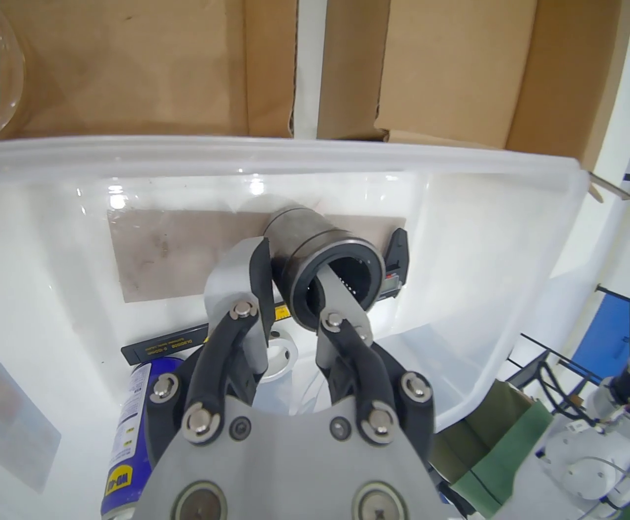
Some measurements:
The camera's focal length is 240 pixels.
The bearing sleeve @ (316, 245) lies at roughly 12 cm from the camera.
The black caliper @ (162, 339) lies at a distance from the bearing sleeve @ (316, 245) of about 13 cm.
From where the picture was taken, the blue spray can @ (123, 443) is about 12 cm away.
